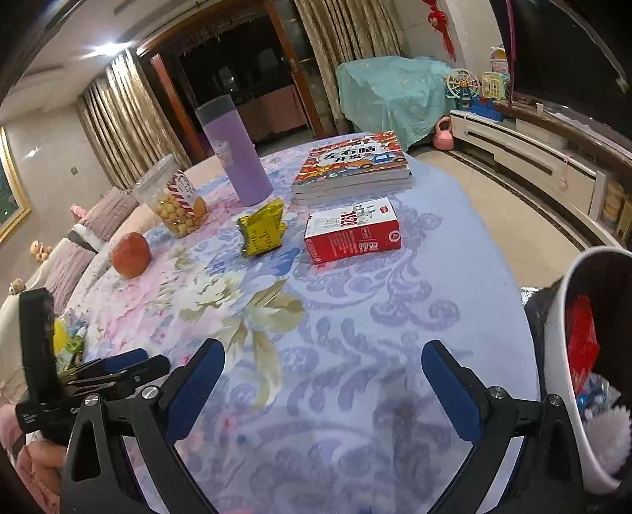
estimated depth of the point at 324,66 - 1.7 m
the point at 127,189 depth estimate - 2.1 m
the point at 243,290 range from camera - 0.2 m
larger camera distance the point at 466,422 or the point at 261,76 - the point at 261,76
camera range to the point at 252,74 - 2.4 m
